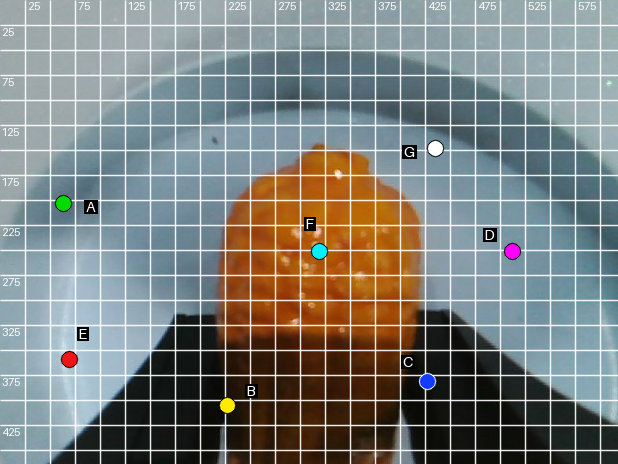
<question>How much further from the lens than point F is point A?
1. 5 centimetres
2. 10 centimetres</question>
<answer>1</answer>
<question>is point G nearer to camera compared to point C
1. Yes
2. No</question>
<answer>2</answer>
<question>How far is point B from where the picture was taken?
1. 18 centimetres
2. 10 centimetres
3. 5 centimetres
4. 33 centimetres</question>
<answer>2</answer>
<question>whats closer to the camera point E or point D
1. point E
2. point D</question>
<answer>2</answer>
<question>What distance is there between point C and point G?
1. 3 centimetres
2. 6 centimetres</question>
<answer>2</answer>
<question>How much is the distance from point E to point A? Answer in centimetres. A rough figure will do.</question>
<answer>5 centimetres</answer>
